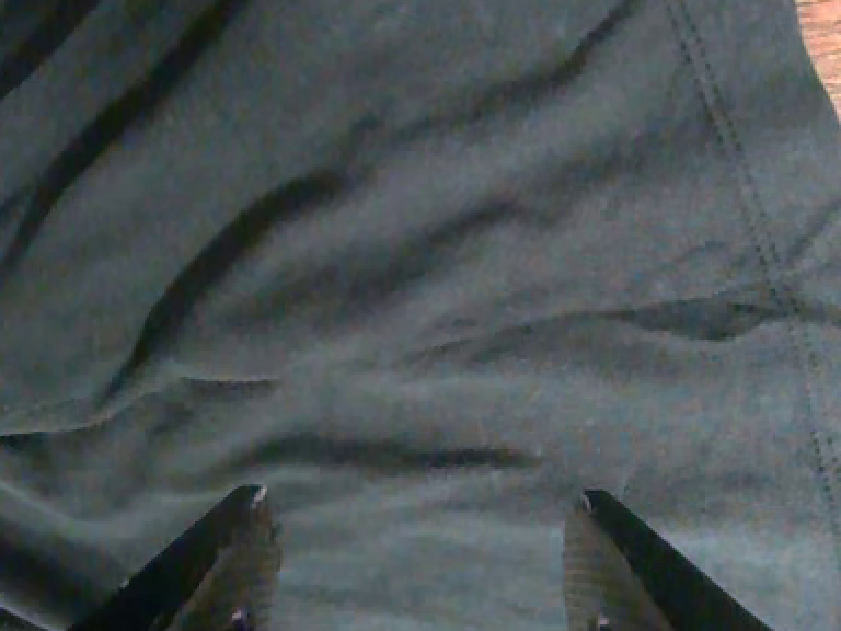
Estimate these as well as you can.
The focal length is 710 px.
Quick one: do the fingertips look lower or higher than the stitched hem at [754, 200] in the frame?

lower

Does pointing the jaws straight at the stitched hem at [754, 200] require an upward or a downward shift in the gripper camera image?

up

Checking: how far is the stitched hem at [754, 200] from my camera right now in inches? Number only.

6.6

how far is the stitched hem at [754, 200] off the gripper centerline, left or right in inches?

right 3.1

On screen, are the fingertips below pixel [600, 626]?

no

